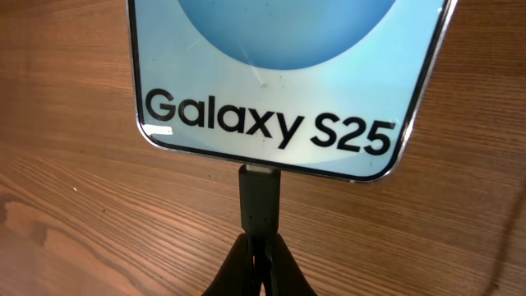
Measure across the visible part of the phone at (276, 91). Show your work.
Physical size ≈ 6.4 cm
Edges: (135, 91), (422, 91)
Size in the image = 422 - 135 = 287 px
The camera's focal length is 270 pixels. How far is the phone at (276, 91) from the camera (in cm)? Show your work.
Distance = focal length * physical size / size in the image = 270 * 6.4 / 287 = 6.0 cm
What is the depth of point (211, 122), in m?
0.064
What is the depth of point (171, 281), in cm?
32.8
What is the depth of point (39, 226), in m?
0.440
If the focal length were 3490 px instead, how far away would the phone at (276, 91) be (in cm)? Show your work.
Distance = focal length * physical size / size in the image = 3490 * 6.4 / 287 = 77.8 cm
